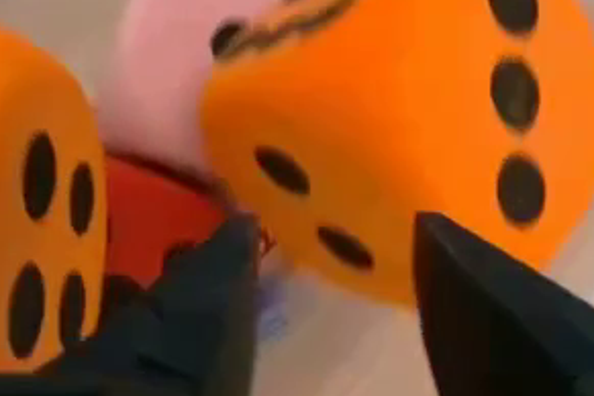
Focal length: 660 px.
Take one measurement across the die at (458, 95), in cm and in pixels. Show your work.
Physical size ≈ 9.9 cm
Endpoints: (276, 239), (576, 3)
Size in the image = √((576 - 276)² + (239 - 3)²) = 382 px
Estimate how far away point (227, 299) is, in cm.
7.4
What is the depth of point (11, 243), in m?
0.14
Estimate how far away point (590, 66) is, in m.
0.16
